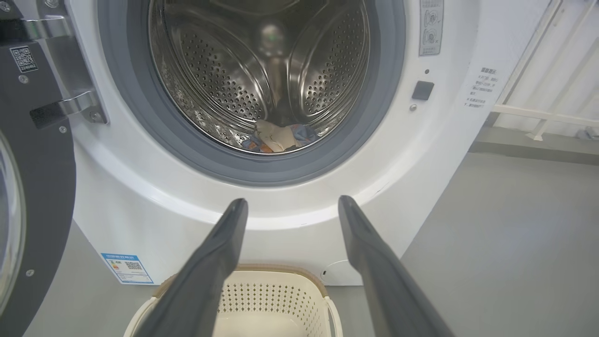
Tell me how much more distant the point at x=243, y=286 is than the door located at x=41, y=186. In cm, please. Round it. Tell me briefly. Just about 21 cm.
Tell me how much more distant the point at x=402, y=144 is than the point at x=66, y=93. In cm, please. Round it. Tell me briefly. Just about 10 cm.
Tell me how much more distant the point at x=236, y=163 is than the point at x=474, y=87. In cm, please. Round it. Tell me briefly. Just about 8 cm.
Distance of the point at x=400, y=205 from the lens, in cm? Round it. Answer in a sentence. The camera is 37 cm from the point at x=400, y=205.
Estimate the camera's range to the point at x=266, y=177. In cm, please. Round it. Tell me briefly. About 34 cm.
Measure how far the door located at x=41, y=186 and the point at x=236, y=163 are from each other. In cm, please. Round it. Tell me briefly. Approximately 21 cm.
